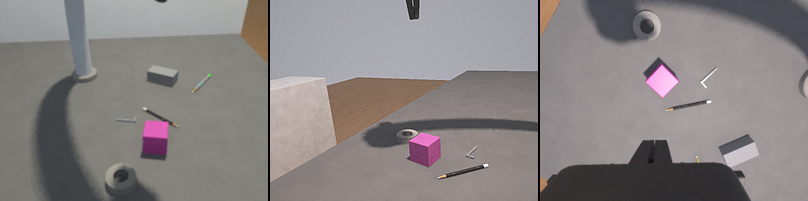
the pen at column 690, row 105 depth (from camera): 18.5 inches
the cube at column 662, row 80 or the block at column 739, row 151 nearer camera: The cube
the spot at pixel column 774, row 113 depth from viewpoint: 19.8 inches
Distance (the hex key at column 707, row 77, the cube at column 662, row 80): 5.0 inches
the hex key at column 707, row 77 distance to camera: 17.9 inches
